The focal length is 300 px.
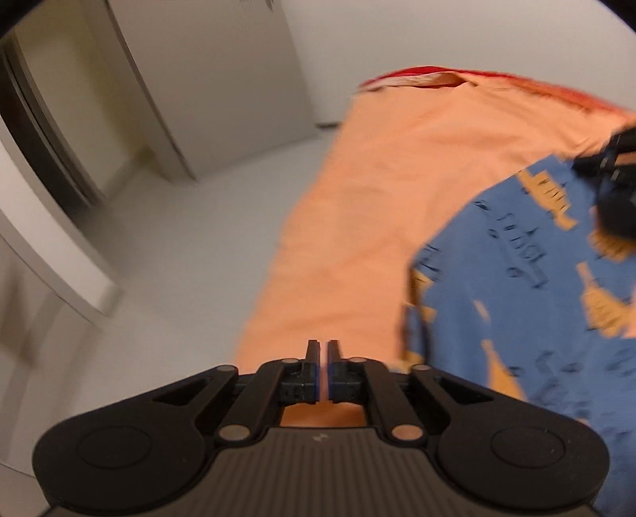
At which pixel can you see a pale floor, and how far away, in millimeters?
(179,259), 1353 millimeters

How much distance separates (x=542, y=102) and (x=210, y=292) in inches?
51.07

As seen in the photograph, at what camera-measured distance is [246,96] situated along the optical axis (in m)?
1.55

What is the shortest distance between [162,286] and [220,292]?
0.35 metres

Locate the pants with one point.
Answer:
(516, 298)

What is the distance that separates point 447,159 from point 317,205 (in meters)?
0.18

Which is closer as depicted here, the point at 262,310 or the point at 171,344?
the point at 262,310

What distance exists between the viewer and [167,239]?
4.858 ft

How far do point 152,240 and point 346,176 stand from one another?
154.6 cm

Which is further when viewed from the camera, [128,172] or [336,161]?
[128,172]

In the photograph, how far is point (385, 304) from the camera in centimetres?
23.3

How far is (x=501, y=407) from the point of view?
0.06 meters

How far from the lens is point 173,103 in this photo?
4.911 ft

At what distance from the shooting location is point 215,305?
113.4 centimetres

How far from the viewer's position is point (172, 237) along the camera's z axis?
1.48 meters

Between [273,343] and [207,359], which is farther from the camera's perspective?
[207,359]

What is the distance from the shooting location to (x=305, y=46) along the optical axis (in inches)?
52.57

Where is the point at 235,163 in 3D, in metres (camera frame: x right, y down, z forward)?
(-0.570, -0.717, 1.832)

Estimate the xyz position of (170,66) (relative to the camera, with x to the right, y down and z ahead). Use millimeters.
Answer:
(-914, -1238, 1300)
